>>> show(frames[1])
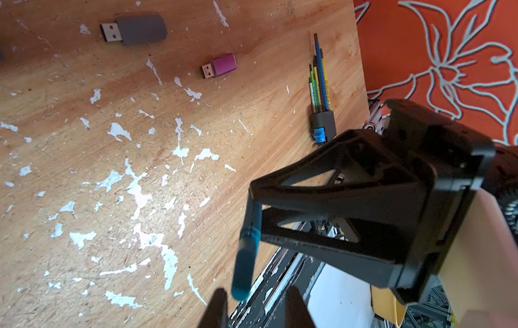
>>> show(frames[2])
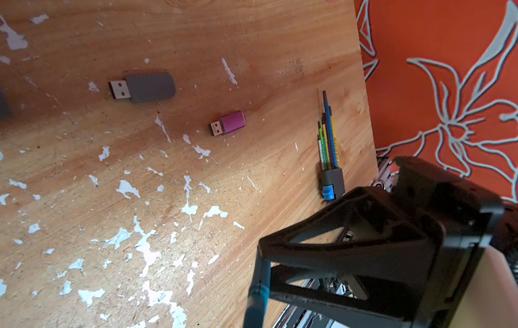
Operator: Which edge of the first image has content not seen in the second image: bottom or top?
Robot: bottom
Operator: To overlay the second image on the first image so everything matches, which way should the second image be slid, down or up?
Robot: up
